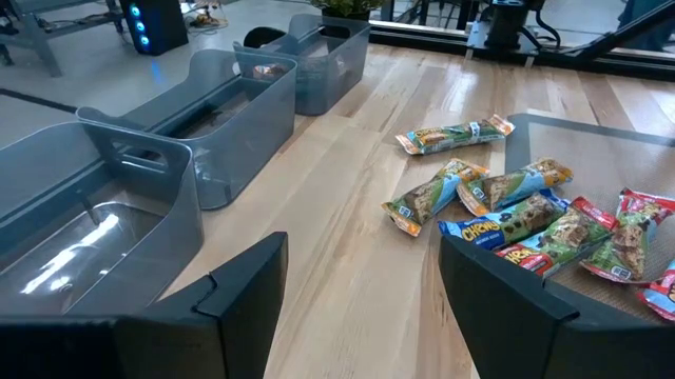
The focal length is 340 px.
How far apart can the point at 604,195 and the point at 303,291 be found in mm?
315

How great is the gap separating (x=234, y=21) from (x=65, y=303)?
356.1 centimetres

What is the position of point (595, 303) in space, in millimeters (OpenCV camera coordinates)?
(48, 21, 64)

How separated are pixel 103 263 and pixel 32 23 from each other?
3.11m

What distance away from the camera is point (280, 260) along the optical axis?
9.3 centimetres

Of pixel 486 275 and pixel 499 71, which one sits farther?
pixel 499 71

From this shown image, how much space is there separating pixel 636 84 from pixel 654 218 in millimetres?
424

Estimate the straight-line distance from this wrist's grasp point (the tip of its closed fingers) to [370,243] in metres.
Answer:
0.18

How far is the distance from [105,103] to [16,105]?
594 mm

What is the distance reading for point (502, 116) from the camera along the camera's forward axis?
0.47 m

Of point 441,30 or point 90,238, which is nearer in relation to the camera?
point 90,238

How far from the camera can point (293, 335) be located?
226 mm

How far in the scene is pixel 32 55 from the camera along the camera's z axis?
277.3 centimetres

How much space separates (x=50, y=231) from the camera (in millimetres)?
279

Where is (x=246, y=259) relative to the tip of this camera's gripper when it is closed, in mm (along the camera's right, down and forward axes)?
(-33, -3, -26)

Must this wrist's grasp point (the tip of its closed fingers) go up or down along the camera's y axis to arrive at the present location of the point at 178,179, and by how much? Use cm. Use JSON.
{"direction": "up", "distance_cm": 3.0}

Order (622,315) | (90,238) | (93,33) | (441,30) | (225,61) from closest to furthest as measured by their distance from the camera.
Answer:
(622,315) → (90,238) → (225,61) → (441,30) → (93,33)

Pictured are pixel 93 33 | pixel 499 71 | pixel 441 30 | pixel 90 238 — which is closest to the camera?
pixel 90 238

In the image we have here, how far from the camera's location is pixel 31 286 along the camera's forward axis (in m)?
0.25

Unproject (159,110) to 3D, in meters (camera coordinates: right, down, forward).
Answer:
(-0.197, -0.090, 0.370)

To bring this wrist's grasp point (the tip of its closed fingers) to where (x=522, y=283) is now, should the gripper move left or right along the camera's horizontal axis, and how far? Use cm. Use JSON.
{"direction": "right", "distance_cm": 2.9}

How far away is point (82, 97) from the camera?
2217mm

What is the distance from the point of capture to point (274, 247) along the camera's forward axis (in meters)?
0.09

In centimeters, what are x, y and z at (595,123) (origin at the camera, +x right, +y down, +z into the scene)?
(34.6, -9.4, 45.8)

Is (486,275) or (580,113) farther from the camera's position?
(580,113)

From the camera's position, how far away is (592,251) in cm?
26.7

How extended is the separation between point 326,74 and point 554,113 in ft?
1.08
